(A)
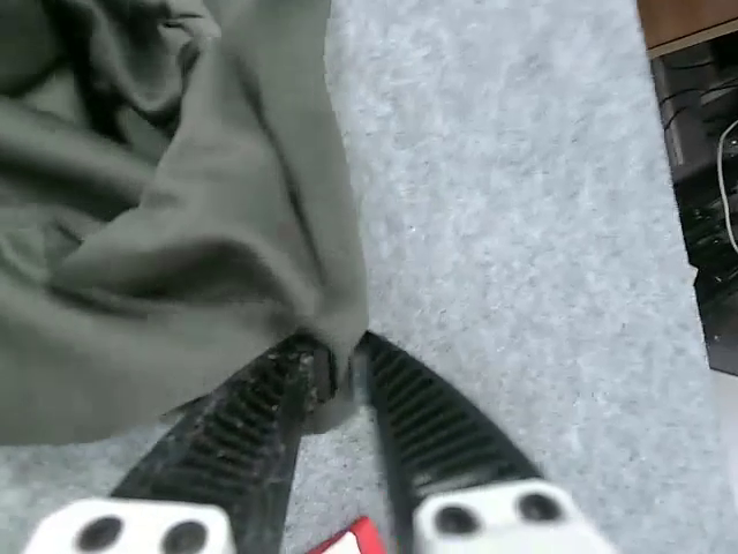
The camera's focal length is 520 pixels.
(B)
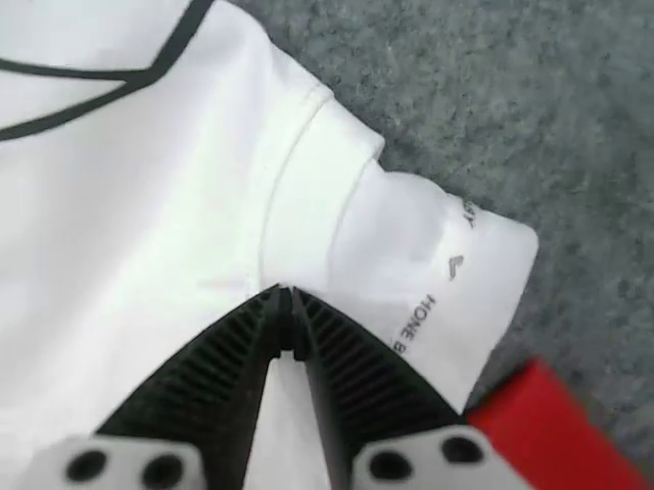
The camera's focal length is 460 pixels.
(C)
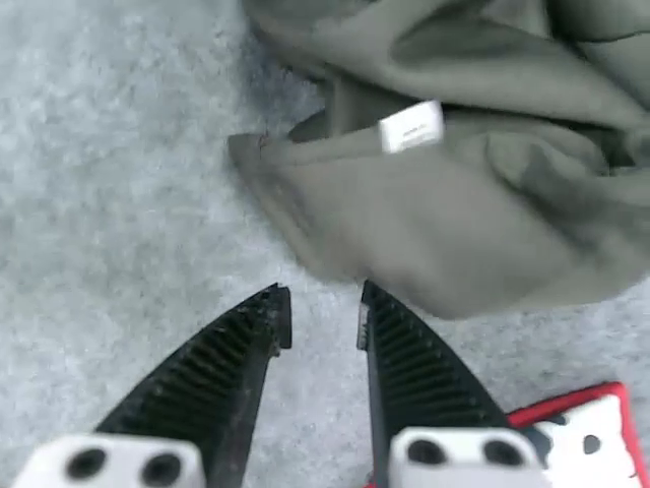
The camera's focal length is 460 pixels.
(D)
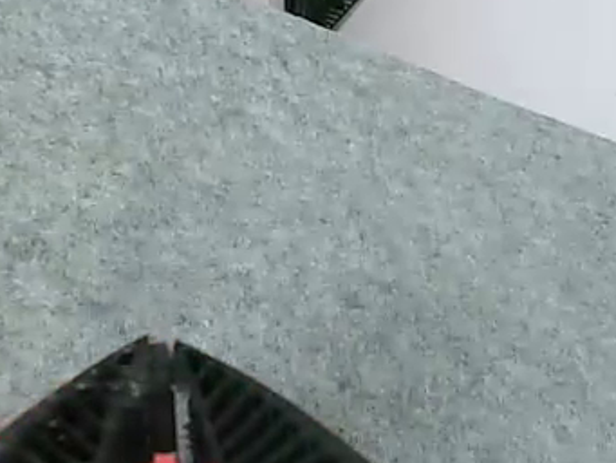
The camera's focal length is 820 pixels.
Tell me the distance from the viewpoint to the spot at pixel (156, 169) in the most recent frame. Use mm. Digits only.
323
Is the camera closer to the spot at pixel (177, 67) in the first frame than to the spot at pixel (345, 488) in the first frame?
Yes.
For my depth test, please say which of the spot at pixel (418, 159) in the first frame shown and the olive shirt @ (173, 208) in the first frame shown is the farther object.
spot at pixel (418, 159) in the first frame shown
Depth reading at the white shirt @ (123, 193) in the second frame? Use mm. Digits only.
125
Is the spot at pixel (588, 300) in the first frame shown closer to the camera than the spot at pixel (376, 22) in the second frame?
No.
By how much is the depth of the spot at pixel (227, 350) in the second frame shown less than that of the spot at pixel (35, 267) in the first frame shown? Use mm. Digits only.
61
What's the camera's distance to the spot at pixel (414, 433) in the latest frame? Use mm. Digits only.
336
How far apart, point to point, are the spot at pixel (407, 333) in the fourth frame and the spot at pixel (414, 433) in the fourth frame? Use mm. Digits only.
42
